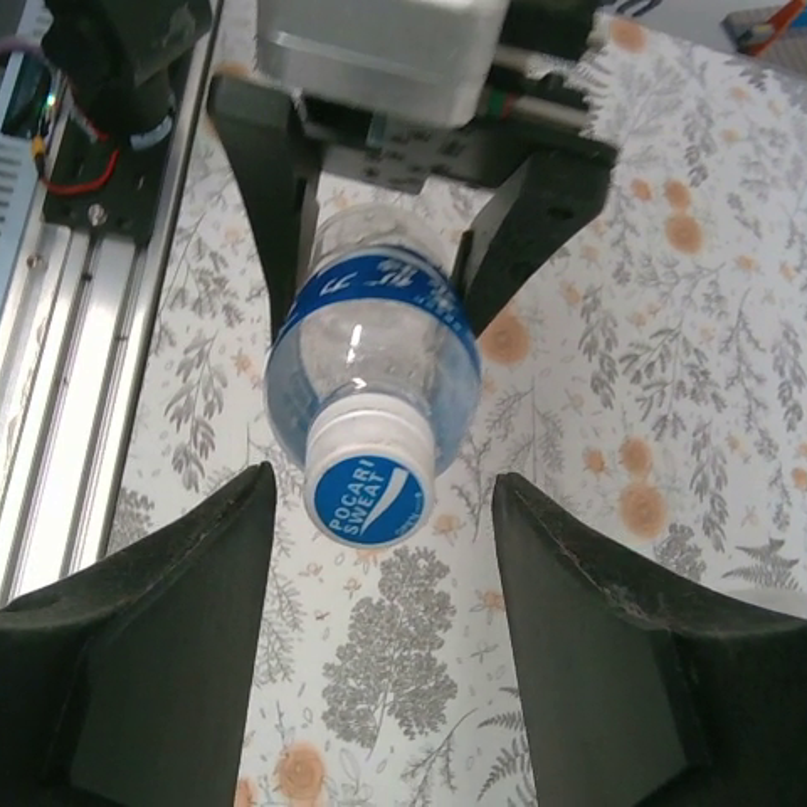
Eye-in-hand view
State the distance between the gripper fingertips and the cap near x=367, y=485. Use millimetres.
5 millimetres
